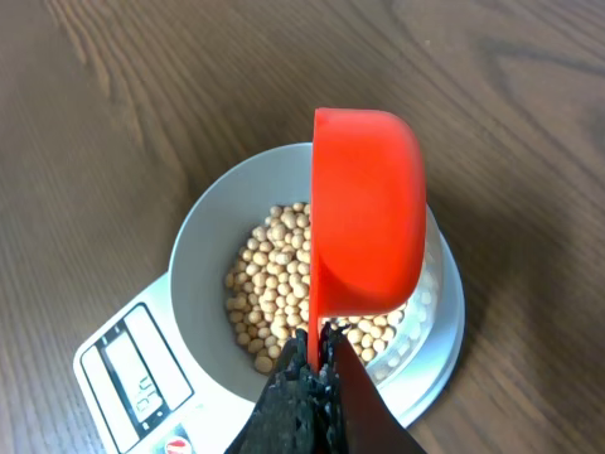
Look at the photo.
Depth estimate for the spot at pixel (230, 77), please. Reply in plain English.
The image puts the spot at pixel (230, 77) at a depth of 34.3 centimetres.
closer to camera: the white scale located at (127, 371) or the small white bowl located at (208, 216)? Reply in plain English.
Of the white scale located at (127, 371) and the small white bowl located at (208, 216), the one in front from the camera's view is the small white bowl.
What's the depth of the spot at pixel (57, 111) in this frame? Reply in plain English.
Looking through the camera, the spot at pixel (57, 111) is about 37.1 centimetres away.
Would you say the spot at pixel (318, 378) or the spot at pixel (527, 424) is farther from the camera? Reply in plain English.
Between the spot at pixel (527, 424) and the spot at pixel (318, 378), the one that lies farther from the camera is the spot at pixel (527, 424).
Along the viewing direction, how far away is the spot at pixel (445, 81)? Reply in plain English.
From the lens, the spot at pixel (445, 81) is about 29.8 centimetres away.
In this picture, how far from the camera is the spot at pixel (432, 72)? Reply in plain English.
The depth of the spot at pixel (432, 72) is 30.4 centimetres.
